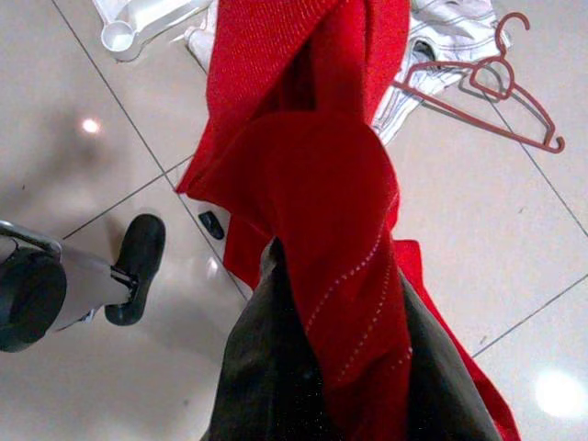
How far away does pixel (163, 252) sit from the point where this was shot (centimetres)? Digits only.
66.0
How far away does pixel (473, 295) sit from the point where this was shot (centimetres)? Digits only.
66.9
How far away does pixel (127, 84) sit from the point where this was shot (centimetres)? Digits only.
67.7
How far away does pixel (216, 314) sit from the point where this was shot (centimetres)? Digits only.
65.0
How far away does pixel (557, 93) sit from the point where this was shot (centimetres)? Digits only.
67.8
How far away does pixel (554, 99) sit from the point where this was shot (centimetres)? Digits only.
67.8
